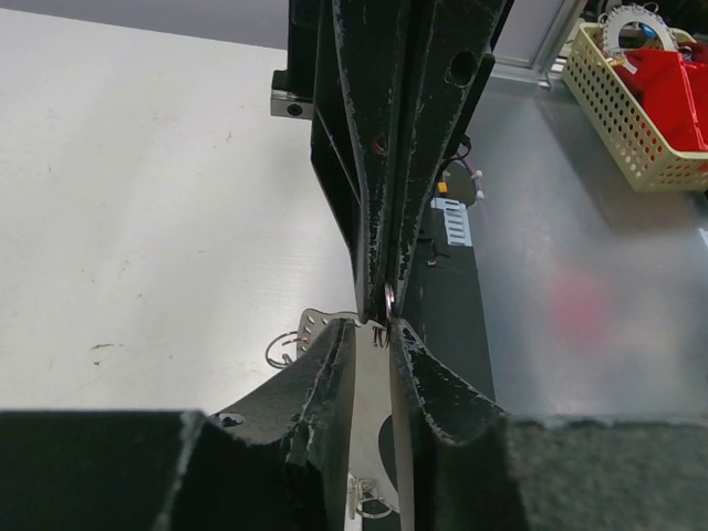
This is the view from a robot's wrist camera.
What depth would a depth sensor at the camera report for the surface at 252,349 in mm? Answer: 443 millimeters
Looking at this photo, would you say the surface at 233,74 is nearer to the camera than the surface at 289,191? True or false? Answer: False
What's the depth to the surface at 65,102 in mm? Answer: 586 millimeters
What's the distance to the surface at 252,264 from the camera position in mm? Answer: 494 millimeters
Please report the distance between the lens and the surface at 597,277. I need it in mm. Answer: 553 millimeters
From this vantage point, how far off is the surface at 216,247 in mm? Answer: 500 millimeters
